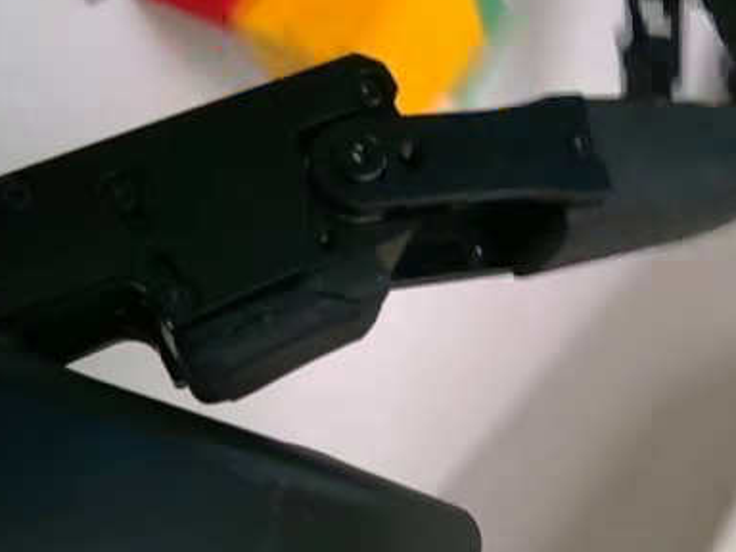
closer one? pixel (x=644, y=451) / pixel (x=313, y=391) pixel (x=313, y=391)
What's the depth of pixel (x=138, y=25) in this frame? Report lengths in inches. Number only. 10.1
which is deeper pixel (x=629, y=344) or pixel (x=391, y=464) pixel (x=629, y=344)
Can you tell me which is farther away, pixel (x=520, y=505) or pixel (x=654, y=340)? pixel (x=654, y=340)
